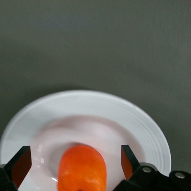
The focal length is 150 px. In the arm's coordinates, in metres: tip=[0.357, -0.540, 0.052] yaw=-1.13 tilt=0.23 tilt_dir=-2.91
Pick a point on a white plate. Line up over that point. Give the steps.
White plate: at (89, 107)
Spot straight below the gripper: (79, 134)
Gap right in the picture ≈ 0.013 m
Gap up in the picture ≈ 0.044 m
Picture right, in the arm's axes = (cos(yaw), sin(yaw)) = (cos(-1.13), sin(-1.13)) = (0.427, -0.904)
Picture up, in the arm's axes = (-sin(yaw), cos(yaw)) = (0.904, 0.427)
Move = gap right × picture right + gap up × picture up = 0.013 × (0.427, -0.904) + 0.044 × (0.904, 0.427) = (0.045, 0.007) m
Goal = tip + move = (0.357, -0.540) + (0.045, 0.007) = (0.402, -0.533) m
Distance to move = √(0.045² + 0.007²) = 0.046 m
Lined up already (within 0.02 m)? 0.046 ≥ 0.02, so no
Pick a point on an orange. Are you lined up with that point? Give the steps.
Orange: at (81, 167)
Spot straight below the gripper: (79, 134)
Gap right in the picture ≈ 0.004 m
Gap up in the picture ≈ -0.014 m
Picture right, in the arm's axes = (cos(yaw), sin(yaw)) = (cos(-1.13), sin(-1.13)) = (0.427, -0.904)
Picture up, in the arm's axes = (-sin(yaw), cos(yaw)) = (0.904, 0.427)
Move = gap right × picture right + gap up × picture up = 0.004 × (0.427, -0.904) + (-0.014) × (0.904, 0.427) = (-0.011, -0.010) m
Goal = tip + move = (0.357, -0.540) + (-0.011, -0.010) = (0.346, -0.550) m
Distance to move = √((-0.011)² + (-0.010)²) = 0.015 m
Lined up (within 0.02 m)? 0.015 < 0.02, so yes
